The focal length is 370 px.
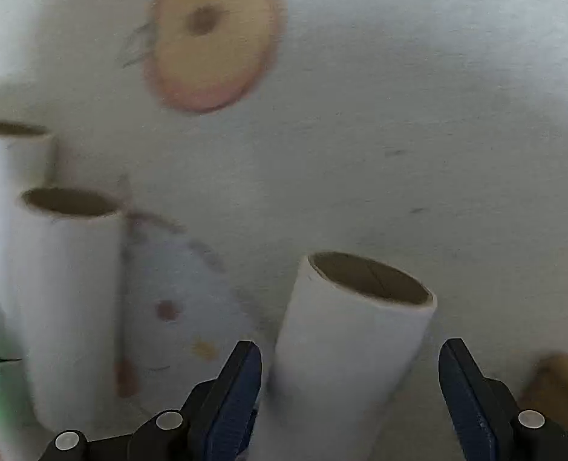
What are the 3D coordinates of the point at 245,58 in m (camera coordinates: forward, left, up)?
(0.116, 0.015, 0.057)

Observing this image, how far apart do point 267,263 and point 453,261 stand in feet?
0.218

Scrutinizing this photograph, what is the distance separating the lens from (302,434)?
0.340 feet

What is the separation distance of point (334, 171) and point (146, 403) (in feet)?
0.399

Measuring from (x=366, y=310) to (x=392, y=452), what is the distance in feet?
0.327

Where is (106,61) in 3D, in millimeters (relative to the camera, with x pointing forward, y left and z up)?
(111, 65, 59)

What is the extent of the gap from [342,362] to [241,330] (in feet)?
0.163

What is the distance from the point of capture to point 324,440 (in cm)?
10.2

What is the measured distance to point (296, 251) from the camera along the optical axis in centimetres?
13.1

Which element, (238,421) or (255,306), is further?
(255,306)

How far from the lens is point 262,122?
0.397 ft

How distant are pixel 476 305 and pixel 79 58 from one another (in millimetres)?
172

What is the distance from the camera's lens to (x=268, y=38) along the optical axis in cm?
11.4

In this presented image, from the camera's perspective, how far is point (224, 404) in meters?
0.083

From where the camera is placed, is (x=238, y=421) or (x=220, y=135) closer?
(x=238, y=421)

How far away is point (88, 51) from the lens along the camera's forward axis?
0.109 metres

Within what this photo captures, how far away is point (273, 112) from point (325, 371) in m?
0.083

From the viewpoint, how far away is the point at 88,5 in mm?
99

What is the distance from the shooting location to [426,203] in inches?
4.80

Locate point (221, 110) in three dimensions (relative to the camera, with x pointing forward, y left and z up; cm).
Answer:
(11.9, 2.2, 4.0)
